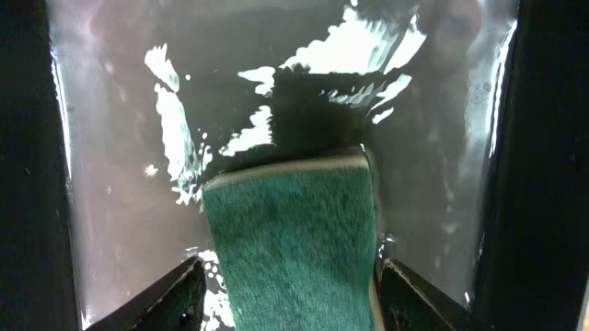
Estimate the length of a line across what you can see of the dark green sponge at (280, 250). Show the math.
Physical size: about 5.1 cm
Endpoints: (219, 257), (375, 240)
Size in pixels = sqrt((375 - 219)^2 + (257 - 240)^2) = 157 px
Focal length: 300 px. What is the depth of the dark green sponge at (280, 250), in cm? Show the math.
Depth = focal length * physical size / size in pixels = 300 * 5.1 / 157 = 9.7 cm
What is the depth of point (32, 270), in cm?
11.4
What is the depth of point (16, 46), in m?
0.103
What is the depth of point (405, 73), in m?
0.112
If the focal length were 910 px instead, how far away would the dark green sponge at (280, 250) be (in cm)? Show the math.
Depth = focal length * physical size / size in pixels = 910 * 5.1 / 157 = 29.6 cm
